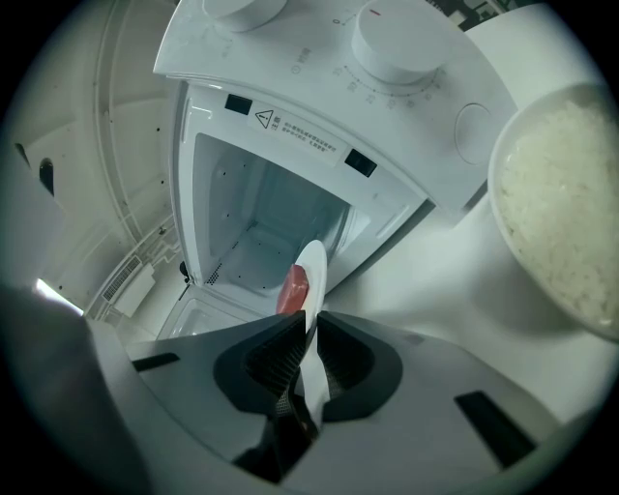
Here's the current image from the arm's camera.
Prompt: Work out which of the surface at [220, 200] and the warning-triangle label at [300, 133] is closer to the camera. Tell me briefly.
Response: The warning-triangle label at [300, 133] is closer to the camera.

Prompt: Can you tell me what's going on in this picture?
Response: A gripper holds a white dish with a reddish item on it in front of an open white microwave, with a bowl of white rice off to the right.

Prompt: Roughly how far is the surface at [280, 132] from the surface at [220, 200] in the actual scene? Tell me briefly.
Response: Best guess: 19.6 cm.

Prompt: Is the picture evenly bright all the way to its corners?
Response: No, the corners are black.

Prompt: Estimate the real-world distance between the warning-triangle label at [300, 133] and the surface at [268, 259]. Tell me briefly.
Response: Looks like 35.8 cm.

